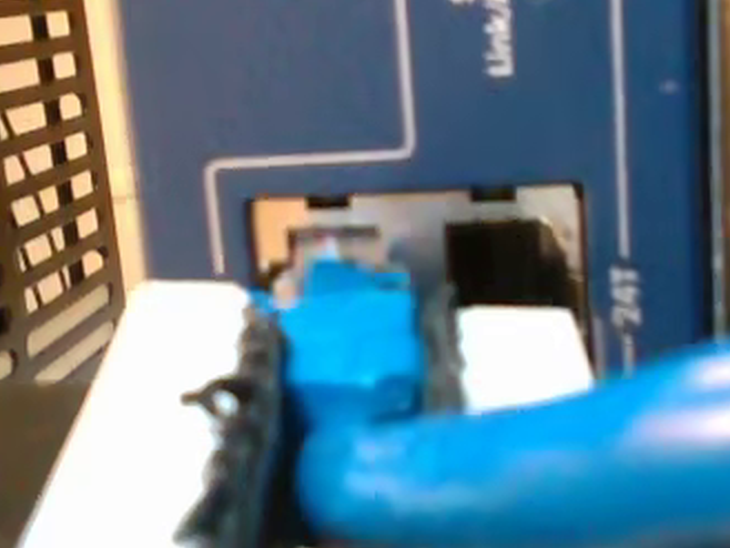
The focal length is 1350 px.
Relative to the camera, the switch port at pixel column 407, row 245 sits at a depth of 10.6 centimetres.
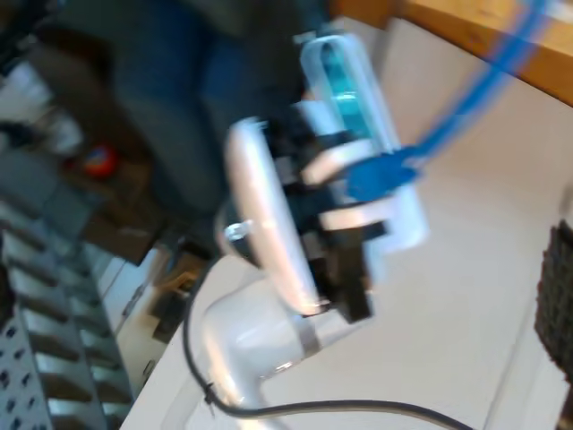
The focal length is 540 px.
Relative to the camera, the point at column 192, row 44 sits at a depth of 129.7 centimetres.
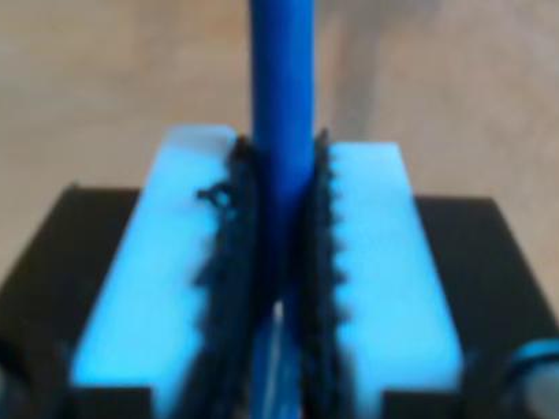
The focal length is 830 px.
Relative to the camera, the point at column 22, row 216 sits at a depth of 14.0 centimetres.
